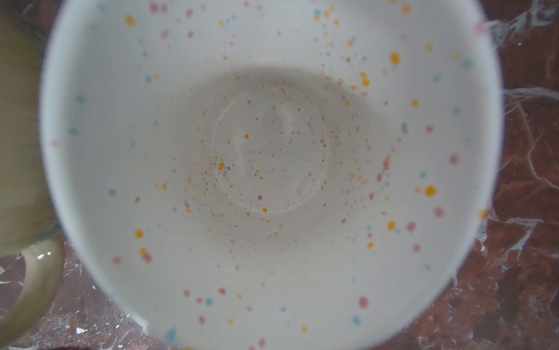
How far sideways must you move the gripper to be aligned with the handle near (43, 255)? 5 in left
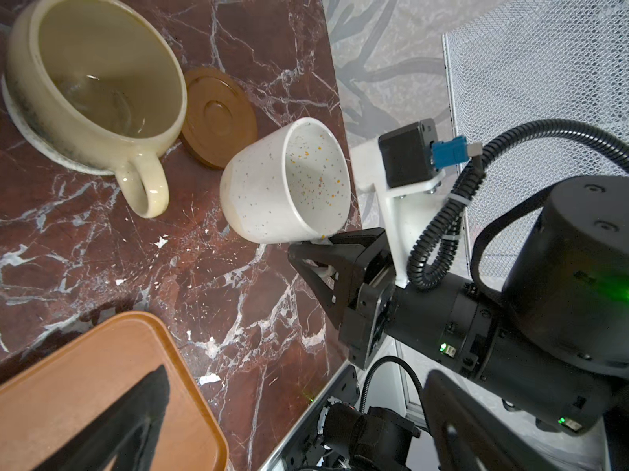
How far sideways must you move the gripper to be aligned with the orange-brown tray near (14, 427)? 8 in left
